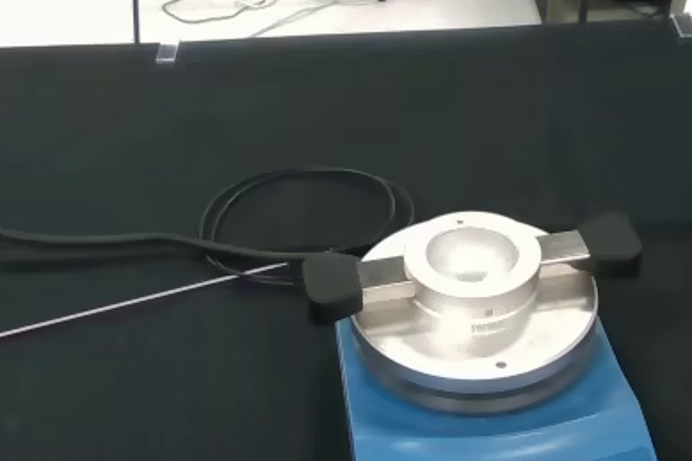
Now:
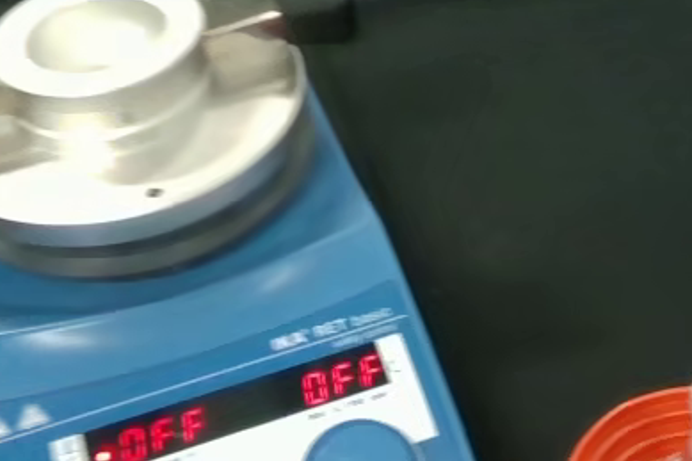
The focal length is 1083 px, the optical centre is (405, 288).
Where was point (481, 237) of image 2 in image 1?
out of view
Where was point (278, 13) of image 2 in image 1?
[588, 255]
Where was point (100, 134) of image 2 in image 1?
[469, 320]
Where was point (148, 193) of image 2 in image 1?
[497, 364]
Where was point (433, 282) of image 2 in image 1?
[659, 448]
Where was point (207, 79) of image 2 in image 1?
[536, 292]
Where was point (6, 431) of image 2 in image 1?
out of view
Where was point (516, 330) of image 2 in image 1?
out of view
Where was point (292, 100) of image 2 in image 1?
[590, 314]
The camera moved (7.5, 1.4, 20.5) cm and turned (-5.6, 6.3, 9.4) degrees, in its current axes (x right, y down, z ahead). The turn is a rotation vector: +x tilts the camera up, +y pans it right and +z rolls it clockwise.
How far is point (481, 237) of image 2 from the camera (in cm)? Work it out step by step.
Same point in image 1: out of view, so can't triangulate
Depth by eye ≈ 47.4 cm
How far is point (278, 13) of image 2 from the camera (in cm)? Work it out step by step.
Same point in image 1: (588, 255)
Lens distortion: small
With the camera's turn undone = (588, 255) rotated by (5.6, -6.3, -9.4) degrees = (452, 130)
Shift in x = 452 − 278 = 174 px
Pixels from centre = 452 − 405 = 47 px
Depth = (focal length × move right − pixels from centre × move ahead) ÷ shift = (1083 × 7.5 − 47 × 20.5) ÷ 174 = (8122.5 − 963.5) ÷ 174 = 7159 ÷ 174 = 41.1 cm
